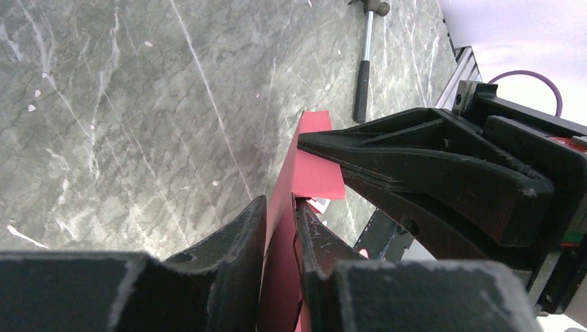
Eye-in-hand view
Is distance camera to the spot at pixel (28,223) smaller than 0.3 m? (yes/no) yes
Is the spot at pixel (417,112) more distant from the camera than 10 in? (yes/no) no
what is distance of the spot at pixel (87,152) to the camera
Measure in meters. 0.222 m
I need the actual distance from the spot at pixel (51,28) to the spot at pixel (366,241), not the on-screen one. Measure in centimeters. 41.7 cm
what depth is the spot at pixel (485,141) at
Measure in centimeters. 12.0 cm
